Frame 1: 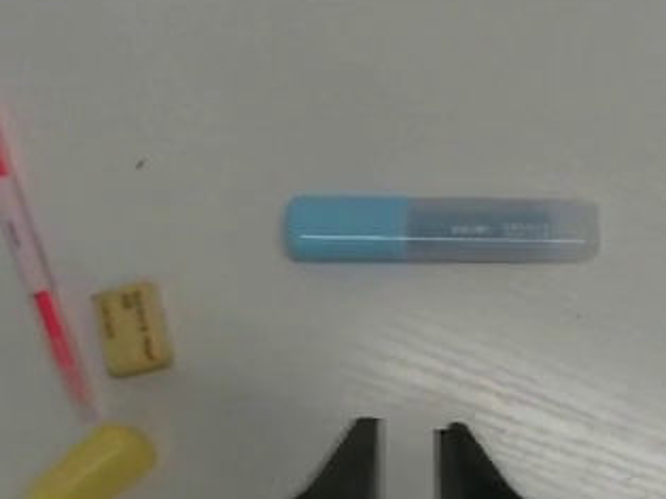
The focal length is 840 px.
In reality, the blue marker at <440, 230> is 2.5 cm wide.
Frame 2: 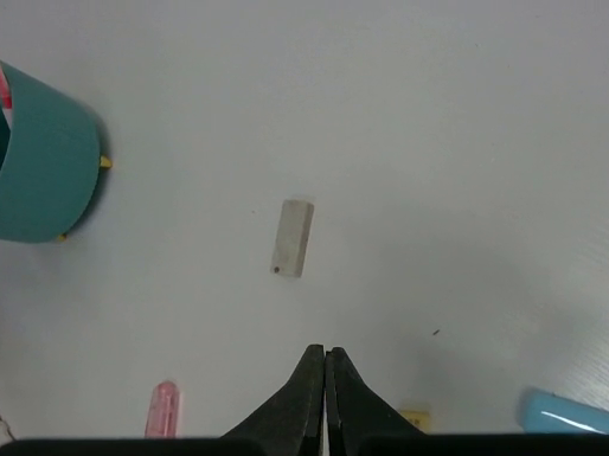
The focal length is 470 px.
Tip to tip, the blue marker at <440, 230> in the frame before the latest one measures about 12.0 cm.
